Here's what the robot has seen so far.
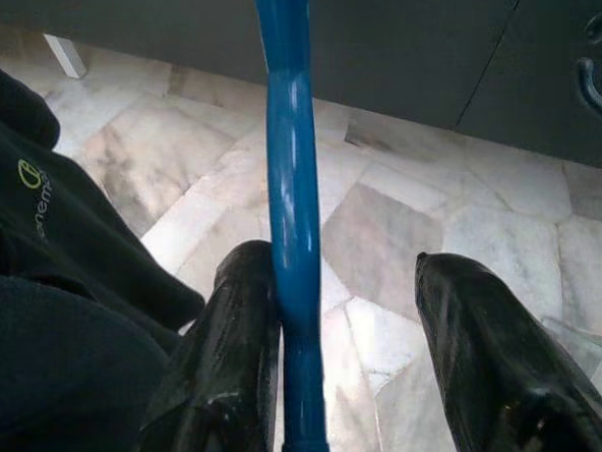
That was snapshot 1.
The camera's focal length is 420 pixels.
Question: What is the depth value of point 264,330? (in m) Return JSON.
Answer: {"result_m": 0.070}

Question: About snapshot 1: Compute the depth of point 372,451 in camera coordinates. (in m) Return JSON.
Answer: {"result_m": 0.724}

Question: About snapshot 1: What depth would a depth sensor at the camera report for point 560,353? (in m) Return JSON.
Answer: {"result_m": 0.062}

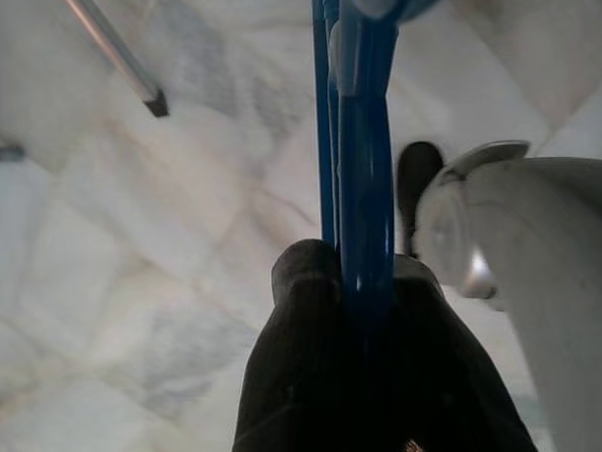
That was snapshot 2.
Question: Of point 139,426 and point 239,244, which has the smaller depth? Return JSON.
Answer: {"result": "point 239,244"}

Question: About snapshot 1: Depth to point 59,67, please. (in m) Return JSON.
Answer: {"result_m": 1.179}

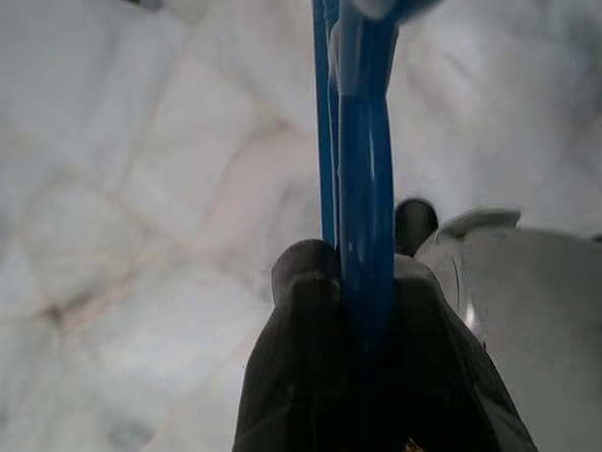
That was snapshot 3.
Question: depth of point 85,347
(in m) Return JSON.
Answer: {"result_m": 0.709}

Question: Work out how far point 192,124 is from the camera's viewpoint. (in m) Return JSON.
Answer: {"result_m": 0.648}

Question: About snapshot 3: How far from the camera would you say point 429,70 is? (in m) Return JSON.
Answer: {"result_m": 0.599}

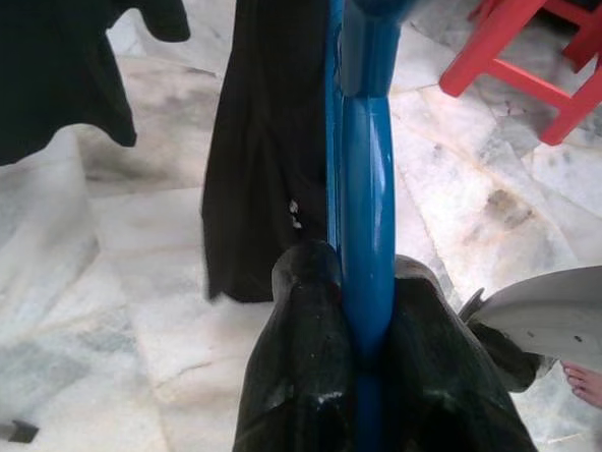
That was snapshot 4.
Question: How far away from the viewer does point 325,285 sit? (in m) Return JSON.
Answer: {"result_m": 0.071}

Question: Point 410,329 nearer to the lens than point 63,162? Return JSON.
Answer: {"result": true}

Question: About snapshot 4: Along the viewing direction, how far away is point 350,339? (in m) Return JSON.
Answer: {"result_m": 0.065}

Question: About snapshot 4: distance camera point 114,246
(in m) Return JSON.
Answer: {"result_m": 0.790}

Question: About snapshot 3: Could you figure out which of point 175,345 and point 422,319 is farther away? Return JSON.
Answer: {"result": "point 175,345"}

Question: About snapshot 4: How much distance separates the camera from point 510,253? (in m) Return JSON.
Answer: {"result_m": 0.924}

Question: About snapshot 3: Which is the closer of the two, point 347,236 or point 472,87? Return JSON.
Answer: {"result": "point 347,236"}

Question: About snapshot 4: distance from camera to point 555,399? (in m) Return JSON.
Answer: {"result_m": 0.831}

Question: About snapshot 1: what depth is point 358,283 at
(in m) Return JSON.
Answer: {"result_m": 0.875}

